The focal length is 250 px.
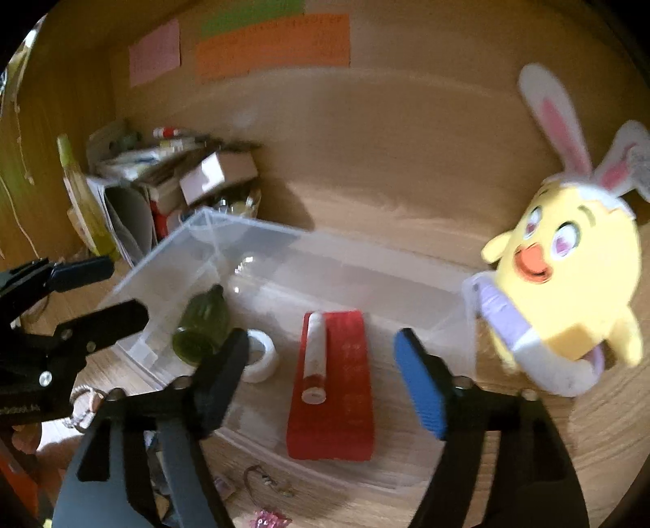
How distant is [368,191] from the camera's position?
0.275m

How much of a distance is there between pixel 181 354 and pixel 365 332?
6.20 inches

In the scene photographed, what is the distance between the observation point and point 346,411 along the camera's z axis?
0.143m

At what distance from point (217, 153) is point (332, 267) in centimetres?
17.6

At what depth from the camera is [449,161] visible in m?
0.216

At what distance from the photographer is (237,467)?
0.433ft

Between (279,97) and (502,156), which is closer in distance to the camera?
(502,156)

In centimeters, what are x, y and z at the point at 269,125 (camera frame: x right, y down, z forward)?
(-6.1, -17.1, 26.0)

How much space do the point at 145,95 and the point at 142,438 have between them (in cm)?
47.0

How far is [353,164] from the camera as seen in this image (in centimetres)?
26.0

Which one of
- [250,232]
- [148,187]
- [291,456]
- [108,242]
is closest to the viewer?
[291,456]

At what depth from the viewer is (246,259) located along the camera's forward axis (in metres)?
0.255

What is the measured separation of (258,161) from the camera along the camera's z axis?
0.297 meters

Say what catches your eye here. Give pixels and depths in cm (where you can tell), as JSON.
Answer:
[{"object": "flat red card", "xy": [345, 406], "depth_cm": 14.6}, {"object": "clear plastic storage bin", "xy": [171, 260]}, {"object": "small white tape roll", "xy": [267, 356], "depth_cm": 17.4}]

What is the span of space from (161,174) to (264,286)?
7.29 inches

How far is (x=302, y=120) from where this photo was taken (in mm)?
244

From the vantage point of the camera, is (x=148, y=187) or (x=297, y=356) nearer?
(x=297, y=356)

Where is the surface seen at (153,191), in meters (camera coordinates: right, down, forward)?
(-0.204, -0.095, 0.247)
